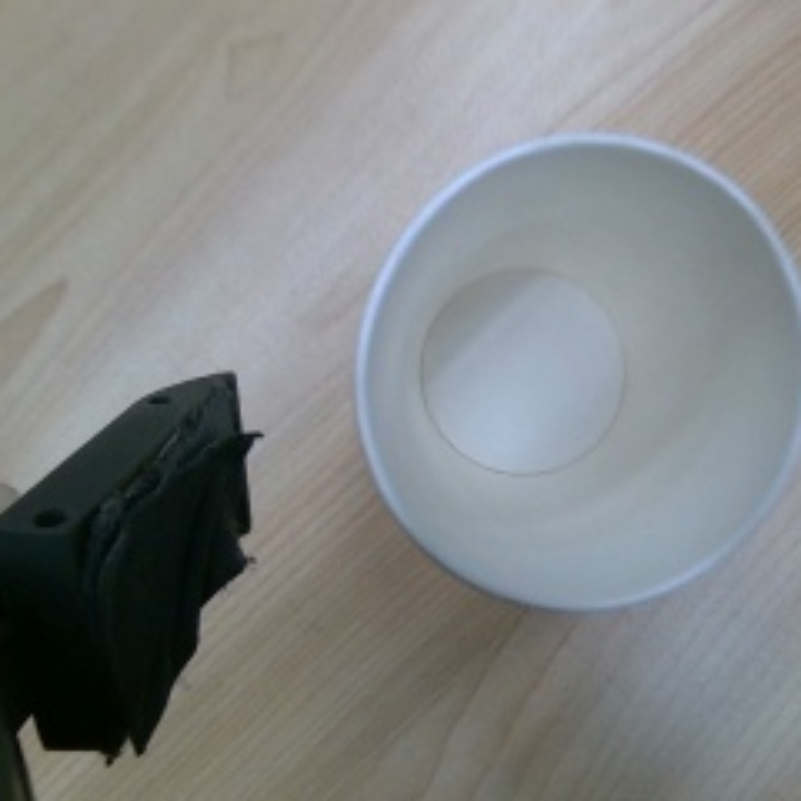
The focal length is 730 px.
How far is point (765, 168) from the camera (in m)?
0.19
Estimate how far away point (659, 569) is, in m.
0.12
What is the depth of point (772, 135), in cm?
19.2
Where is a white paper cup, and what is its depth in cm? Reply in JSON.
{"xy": [585, 358], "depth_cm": 19.0}
